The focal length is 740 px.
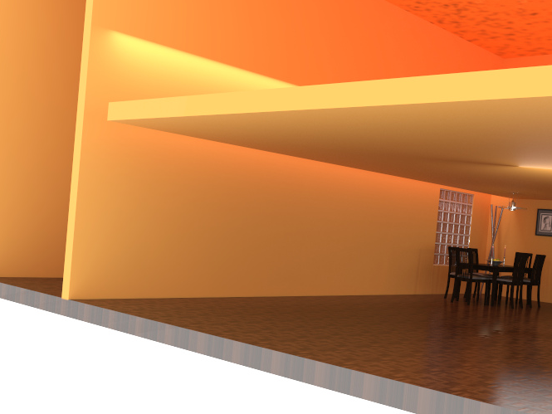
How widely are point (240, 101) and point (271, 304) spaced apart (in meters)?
3.22

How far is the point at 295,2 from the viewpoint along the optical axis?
921 cm

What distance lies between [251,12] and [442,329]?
4.27m

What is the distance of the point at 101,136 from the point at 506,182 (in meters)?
5.20

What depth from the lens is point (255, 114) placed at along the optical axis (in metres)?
5.68

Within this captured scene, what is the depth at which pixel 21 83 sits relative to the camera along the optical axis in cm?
896

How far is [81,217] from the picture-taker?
7306 millimetres

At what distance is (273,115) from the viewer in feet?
18.5

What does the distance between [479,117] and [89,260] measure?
424cm

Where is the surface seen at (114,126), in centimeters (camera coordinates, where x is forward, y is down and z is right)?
(752, -80, -160)

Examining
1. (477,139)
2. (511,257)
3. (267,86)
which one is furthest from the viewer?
(511,257)

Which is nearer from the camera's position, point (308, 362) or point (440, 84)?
point (440, 84)

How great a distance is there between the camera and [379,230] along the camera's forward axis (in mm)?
10638

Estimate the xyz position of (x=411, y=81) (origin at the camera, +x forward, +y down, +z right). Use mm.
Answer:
(4557, -777, 840)

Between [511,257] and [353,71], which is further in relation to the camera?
[511,257]

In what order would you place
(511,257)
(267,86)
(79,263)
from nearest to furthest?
(79,263), (267,86), (511,257)

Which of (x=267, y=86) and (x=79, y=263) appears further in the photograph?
(x=267, y=86)

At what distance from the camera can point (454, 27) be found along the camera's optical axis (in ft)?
37.4

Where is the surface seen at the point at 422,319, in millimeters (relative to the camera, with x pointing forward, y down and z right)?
(7980, 1235, 1610)

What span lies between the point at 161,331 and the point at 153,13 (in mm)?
3435

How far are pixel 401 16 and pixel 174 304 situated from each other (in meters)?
5.75

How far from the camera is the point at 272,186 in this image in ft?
29.8

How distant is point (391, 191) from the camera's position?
35.4ft
